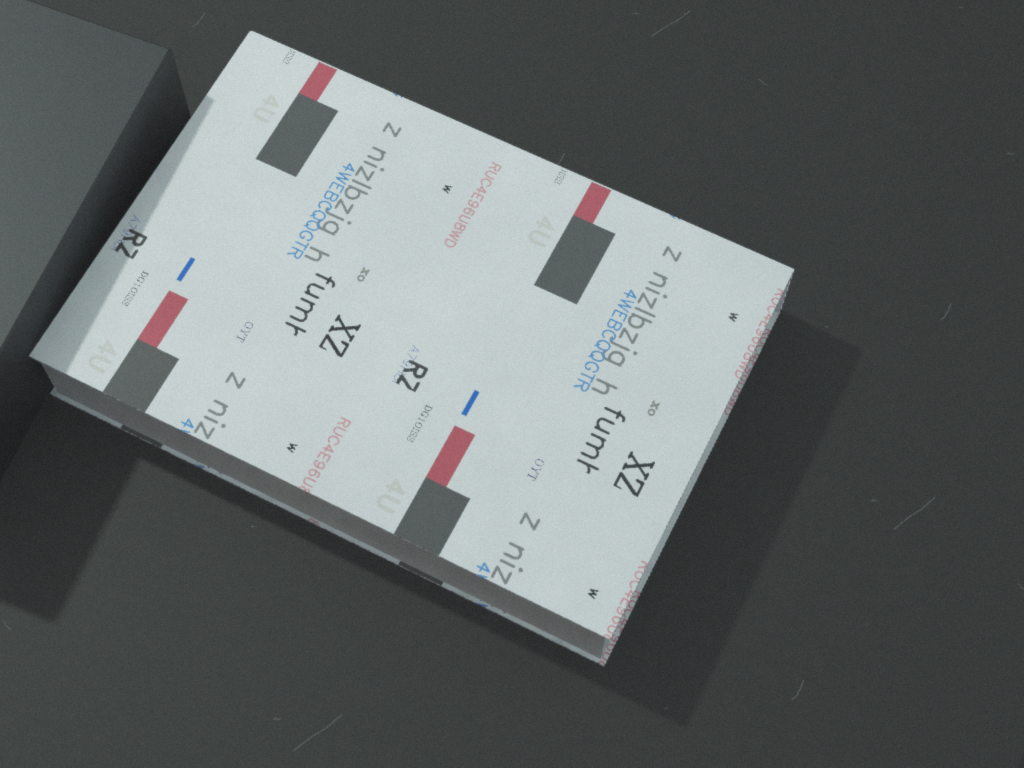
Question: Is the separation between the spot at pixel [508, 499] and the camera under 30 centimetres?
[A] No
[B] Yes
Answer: [A]

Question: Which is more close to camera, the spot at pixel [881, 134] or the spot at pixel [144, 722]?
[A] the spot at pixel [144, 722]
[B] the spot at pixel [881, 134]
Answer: [A]

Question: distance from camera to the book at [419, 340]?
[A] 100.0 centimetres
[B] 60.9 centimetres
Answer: [B]

